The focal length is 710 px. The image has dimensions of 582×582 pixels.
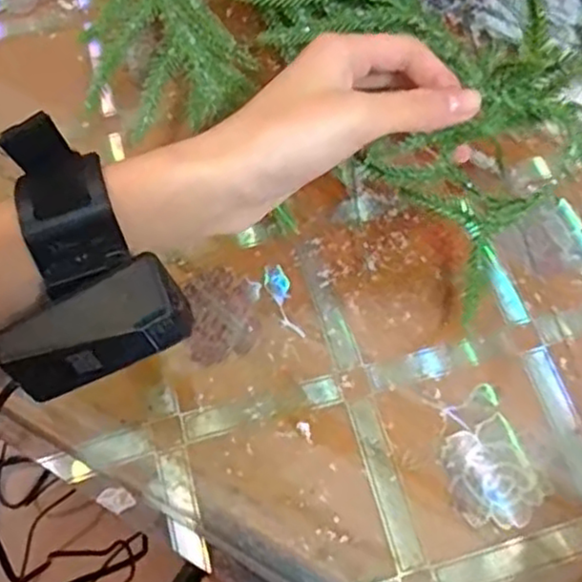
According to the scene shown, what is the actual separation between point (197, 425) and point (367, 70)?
0.542ft

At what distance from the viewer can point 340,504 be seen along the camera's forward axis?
286 mm

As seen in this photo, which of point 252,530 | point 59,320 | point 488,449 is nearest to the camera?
point 59,320

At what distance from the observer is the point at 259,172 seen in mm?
267

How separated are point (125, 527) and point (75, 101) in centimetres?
53.1

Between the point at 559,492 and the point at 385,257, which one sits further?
the point at 385,257

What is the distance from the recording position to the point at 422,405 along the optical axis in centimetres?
31.3

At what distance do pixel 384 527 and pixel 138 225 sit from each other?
15.2cm

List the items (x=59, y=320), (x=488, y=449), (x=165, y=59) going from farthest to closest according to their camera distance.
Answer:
1. (x=165, y=59)
2. (x=488, y=449)
3. (x=59, y=320)

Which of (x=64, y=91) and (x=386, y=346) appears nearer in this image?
(x=386, y=346)

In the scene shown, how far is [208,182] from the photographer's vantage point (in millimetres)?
264

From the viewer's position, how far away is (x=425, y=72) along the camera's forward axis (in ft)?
1.022

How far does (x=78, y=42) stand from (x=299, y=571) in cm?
28.7

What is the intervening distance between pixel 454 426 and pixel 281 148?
140mm

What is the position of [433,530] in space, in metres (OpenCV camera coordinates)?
(0.055, 0.094, 0.291)

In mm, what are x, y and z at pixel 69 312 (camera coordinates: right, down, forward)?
(-80, 8, 249)

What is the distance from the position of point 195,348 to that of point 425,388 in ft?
0.331

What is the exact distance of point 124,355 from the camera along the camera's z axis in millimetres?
253

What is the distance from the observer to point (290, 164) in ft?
0.887

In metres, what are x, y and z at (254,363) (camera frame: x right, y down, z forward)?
(-0.016, 0.031, 0.311)

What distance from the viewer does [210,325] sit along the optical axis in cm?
31.7

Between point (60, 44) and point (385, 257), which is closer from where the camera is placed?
point (385, 257)

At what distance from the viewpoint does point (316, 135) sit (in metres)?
0.269
